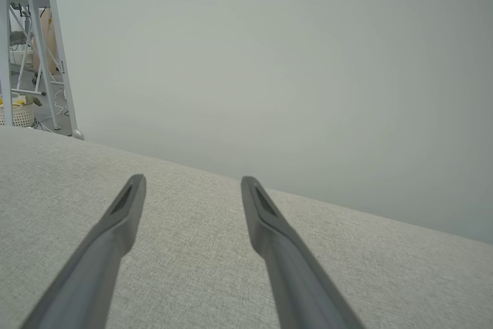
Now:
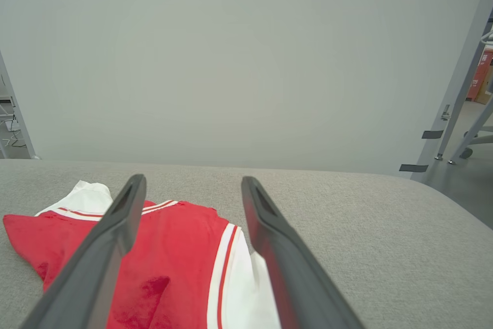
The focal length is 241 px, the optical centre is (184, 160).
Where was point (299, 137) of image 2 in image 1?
[418, 174]
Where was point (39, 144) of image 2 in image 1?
[81, 118]
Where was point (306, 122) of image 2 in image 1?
[435, 155]
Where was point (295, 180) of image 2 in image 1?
[437, 255]
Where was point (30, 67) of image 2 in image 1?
[84, 29]
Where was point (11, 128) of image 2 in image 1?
[67, 97]
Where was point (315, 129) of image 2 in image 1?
[448, 167]
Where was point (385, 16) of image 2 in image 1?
out of view
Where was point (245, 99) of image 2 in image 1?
[350, 106]
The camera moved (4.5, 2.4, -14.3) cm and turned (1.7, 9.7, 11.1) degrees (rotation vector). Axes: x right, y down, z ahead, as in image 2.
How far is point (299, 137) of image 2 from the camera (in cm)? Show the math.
In image 1: (418, 174)
Lens distortion: too large to triangulate
Depth ≈ 63.5 cm
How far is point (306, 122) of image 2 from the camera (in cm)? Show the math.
In image 1: (435, 155)
Lens distortion: too large to triangulate
Depth ≈ 61.5 cm
